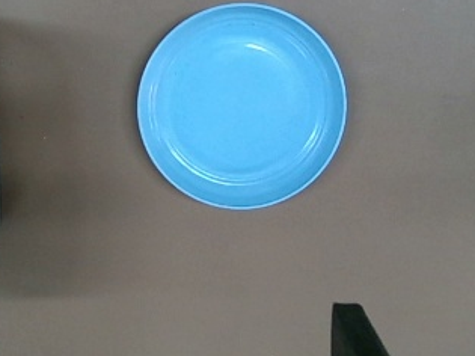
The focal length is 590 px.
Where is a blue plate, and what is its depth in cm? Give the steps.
Pixel: (243, 85)
Edges: (168, 179), (316, 32)
Apparent span = sqrt((316 - 168)^2 + (179 - 32)^2) = 209 px
Real span ≈ 19.9 cm
Distance = focal length * real span / apparent span = 590 * 19.9 / 209 = 56.2 cm
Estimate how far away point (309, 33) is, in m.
0.55
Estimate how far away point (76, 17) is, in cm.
55.7
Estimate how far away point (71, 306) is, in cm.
60.5
